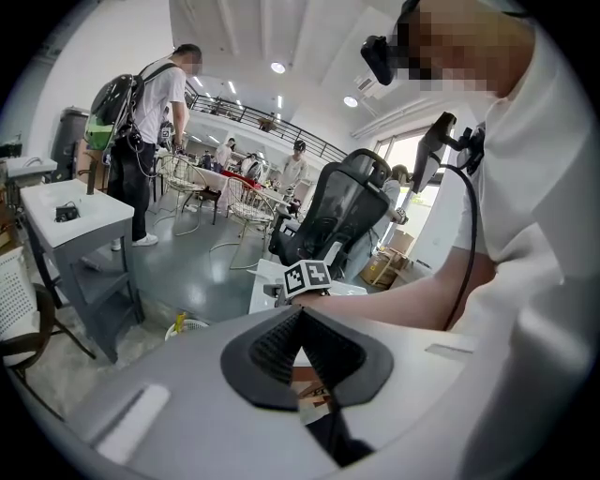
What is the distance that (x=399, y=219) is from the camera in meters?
1.174

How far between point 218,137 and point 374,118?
6.445m

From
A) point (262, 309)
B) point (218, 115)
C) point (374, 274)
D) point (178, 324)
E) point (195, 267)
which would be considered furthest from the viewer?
point (218, 115)

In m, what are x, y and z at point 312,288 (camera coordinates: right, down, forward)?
(0.027, 0.097, 0.265)

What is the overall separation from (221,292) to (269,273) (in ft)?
2.079

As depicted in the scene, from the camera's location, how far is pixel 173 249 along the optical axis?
3.330ft

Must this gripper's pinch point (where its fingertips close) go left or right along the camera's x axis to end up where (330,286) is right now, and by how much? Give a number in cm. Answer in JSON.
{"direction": "right", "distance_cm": 5.9}

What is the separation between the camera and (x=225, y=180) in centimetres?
156.4

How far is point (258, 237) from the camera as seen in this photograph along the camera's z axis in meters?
2.106

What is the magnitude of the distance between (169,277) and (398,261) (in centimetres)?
311.0

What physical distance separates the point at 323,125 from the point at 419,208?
4829mm

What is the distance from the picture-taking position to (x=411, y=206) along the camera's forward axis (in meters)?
2.852

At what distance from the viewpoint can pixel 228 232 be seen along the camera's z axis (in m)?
1.832

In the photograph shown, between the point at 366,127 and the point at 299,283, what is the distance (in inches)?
256.92

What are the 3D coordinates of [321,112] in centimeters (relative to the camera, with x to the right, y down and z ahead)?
(87.8, -501.9, 447.8)

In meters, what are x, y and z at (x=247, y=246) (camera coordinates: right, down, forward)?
(-0.641, 0.098, 1.720)

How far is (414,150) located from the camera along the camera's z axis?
297.7 cm

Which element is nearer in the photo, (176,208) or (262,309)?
(262,309)

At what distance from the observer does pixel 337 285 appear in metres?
0.687

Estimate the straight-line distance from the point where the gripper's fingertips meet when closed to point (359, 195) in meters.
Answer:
0.727

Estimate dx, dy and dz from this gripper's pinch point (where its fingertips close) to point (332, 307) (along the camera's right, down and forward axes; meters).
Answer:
(0.052, 0.069, 0.125)

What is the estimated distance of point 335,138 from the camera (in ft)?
16.791

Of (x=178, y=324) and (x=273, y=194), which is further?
(x=273, y=194)

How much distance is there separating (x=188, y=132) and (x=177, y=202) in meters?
5.297

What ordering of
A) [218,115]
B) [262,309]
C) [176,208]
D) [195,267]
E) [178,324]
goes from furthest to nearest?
1. [218,115]
2. [176,208]
3. [195,267]
4. [178,324]
5. [262,309]

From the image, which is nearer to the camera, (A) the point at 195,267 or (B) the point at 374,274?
(A) the point at 195,267

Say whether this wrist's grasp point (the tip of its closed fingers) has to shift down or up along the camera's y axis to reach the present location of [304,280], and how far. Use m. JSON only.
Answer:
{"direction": "down", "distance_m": 0.031}
